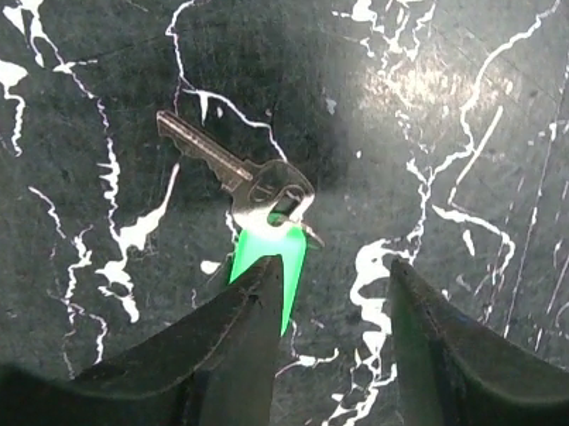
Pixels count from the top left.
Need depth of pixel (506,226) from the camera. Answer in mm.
189

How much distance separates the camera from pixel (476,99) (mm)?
164

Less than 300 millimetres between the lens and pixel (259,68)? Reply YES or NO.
YES

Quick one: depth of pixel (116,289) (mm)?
196

